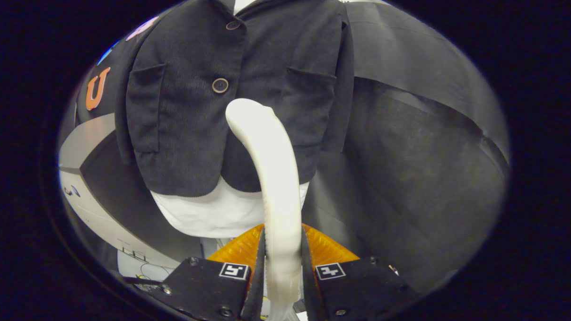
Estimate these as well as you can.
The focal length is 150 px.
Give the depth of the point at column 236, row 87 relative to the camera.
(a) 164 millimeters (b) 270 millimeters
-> a
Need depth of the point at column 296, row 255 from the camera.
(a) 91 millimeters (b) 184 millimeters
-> a
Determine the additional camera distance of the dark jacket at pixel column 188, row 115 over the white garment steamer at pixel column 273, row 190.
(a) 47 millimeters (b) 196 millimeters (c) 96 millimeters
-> a
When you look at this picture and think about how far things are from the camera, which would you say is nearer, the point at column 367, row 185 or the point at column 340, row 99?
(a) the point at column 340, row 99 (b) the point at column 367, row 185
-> a
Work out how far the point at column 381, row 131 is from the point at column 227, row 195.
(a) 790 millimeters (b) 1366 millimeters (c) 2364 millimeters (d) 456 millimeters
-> d
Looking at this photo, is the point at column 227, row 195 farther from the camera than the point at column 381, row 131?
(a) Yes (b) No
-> b
